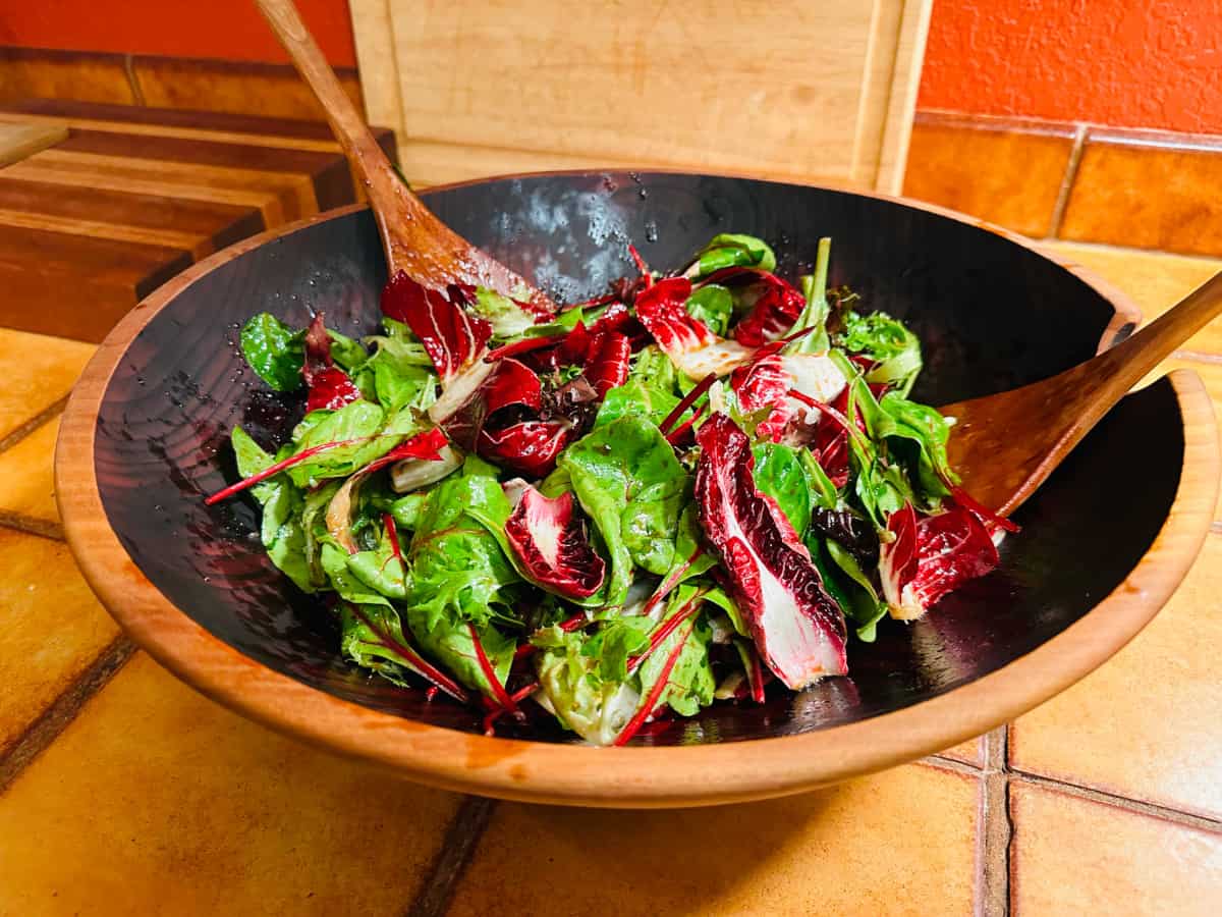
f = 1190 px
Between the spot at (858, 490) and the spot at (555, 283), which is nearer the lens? The spot at (858, 490).
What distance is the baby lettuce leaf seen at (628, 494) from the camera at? 40.9 cm.
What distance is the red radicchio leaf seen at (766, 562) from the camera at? 38.6 cm.
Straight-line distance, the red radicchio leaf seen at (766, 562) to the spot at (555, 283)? 21.9 cm.
